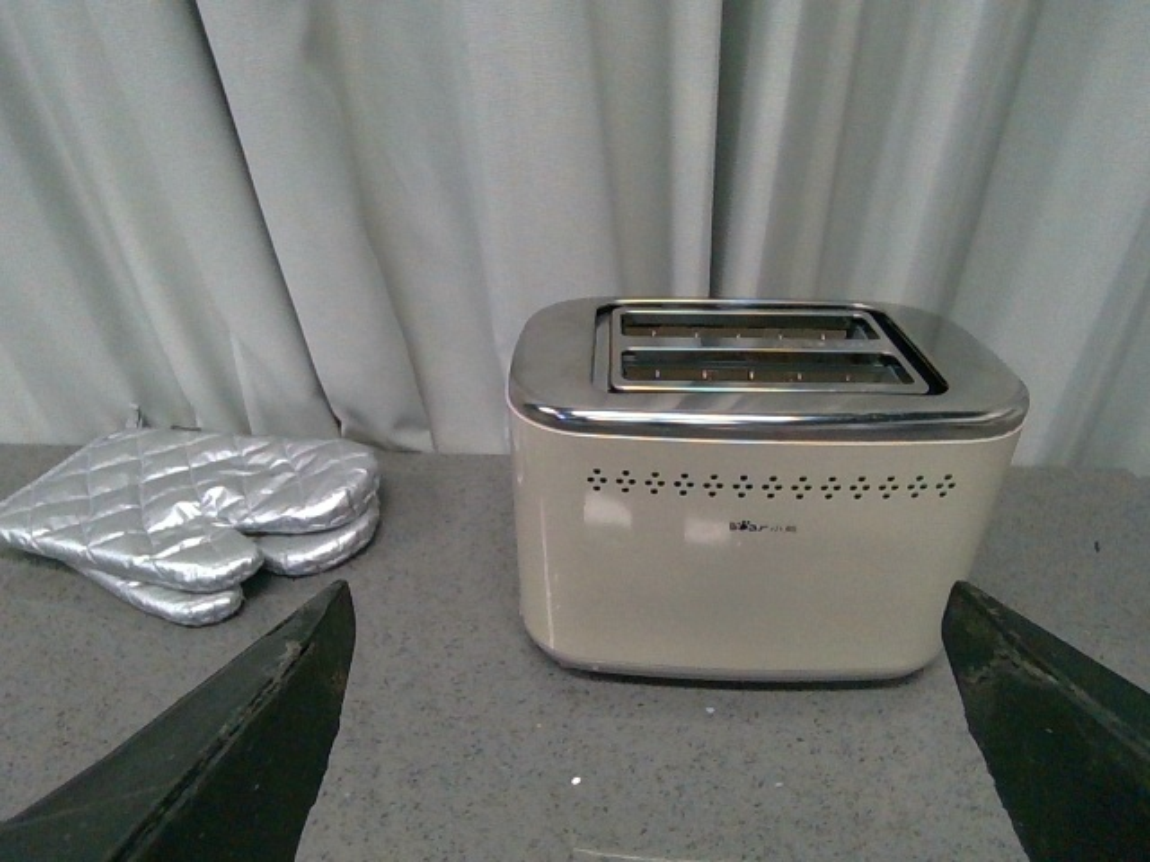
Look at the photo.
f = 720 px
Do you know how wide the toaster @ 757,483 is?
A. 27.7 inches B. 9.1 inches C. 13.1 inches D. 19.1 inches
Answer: B
